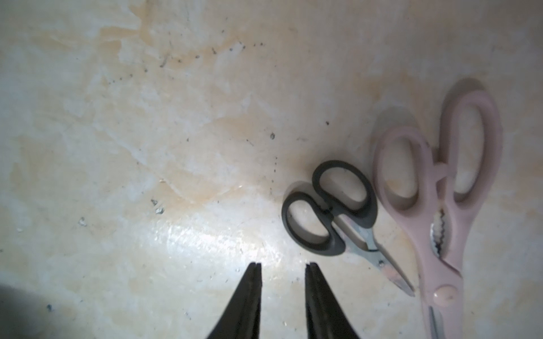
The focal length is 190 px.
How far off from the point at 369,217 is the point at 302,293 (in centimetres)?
7.2

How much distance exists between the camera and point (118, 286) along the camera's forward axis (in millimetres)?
143

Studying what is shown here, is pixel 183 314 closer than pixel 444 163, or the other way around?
pixel 444 163

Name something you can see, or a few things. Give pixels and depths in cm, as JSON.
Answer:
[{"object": "small black scissors", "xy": [332, 211], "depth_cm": 12.6}, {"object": "table", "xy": [176, 146], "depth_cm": 12.0}, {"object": "pink scissors", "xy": [457, 240], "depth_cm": 12.5}]

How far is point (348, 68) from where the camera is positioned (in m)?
0.11

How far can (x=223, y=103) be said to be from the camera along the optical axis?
114mm

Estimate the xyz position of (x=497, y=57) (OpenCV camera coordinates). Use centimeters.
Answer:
(12.5, -5.8, 10.7)

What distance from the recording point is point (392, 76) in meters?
0.11

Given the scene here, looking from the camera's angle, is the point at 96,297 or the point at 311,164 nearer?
the point at 311,164

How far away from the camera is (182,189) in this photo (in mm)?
126

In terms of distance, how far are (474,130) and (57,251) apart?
0.29 metres

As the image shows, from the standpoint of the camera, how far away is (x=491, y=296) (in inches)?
5.47

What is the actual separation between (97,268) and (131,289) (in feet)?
0.09

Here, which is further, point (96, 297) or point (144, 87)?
point (96, 297)

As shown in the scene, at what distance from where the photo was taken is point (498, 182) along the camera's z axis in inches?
4.67

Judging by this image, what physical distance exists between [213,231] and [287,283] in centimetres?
7.2

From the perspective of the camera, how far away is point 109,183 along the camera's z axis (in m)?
0.13

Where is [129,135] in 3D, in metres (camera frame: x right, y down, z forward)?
(-0.091, -0.019, 0.118)
